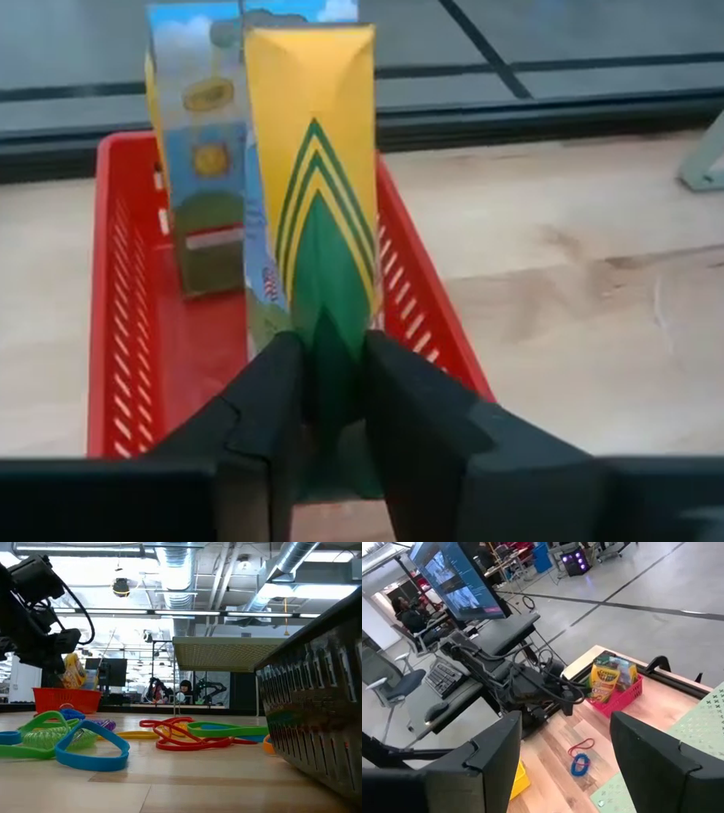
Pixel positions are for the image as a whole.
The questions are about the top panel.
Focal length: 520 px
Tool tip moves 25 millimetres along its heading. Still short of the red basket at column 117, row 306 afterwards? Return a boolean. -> True
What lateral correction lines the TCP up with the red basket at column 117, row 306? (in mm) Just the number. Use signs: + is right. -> -67
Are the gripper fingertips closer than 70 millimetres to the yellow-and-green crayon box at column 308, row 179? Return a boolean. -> True
